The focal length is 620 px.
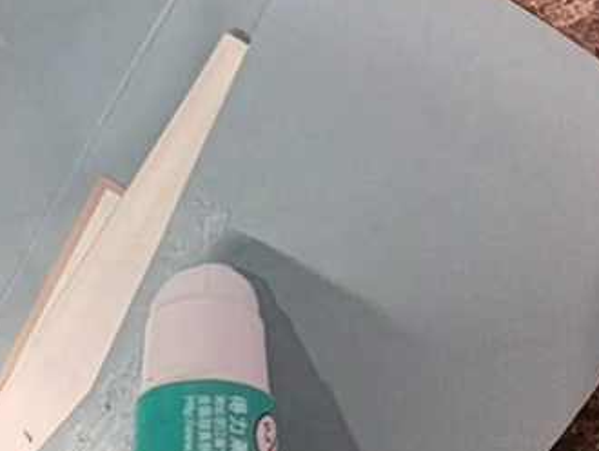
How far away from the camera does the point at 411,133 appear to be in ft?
0.367

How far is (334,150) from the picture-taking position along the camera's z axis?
114mm

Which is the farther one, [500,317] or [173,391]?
[500,317]

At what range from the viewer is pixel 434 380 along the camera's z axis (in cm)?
11.3

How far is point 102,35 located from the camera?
120 millimetres

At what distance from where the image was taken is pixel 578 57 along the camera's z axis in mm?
106

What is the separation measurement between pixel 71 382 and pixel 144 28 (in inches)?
2.98

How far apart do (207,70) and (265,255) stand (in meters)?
0.037

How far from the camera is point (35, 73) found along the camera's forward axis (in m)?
0.122

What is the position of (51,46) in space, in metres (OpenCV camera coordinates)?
(-0.052, -0.038, 0.121)

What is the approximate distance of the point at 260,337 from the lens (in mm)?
103

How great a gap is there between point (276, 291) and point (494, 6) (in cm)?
6.7

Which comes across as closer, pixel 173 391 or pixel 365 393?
pixel 173 391

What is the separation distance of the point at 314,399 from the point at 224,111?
57mm

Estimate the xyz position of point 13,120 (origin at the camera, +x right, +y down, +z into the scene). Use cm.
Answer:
(-6.2, -2.2, 12.3)

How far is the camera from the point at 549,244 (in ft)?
0.357

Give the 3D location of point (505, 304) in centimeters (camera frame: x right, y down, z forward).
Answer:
(3.8, 1.5, 11.1)

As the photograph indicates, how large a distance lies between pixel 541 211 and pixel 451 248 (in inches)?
0.72

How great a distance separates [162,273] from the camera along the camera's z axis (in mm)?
119

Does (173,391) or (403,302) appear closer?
(173,391)

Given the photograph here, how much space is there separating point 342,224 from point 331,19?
38 mm
